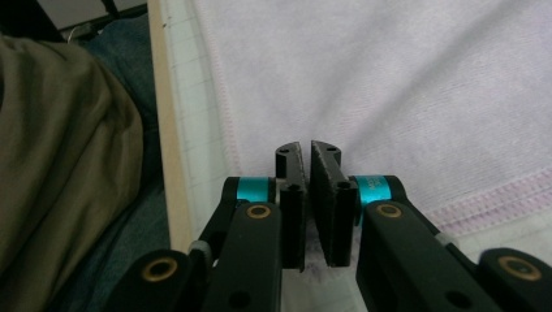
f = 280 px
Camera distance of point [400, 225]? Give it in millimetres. Looks like 64 mm.
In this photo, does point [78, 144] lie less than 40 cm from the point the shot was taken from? yes
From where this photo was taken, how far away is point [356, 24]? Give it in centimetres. Approximately 15.9 cm.
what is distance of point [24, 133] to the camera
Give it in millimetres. Roughly 201 mm.
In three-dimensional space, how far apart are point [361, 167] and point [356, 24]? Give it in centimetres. Somewhere around 8.6 cm.
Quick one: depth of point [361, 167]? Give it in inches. About 5.1 in from the camera.
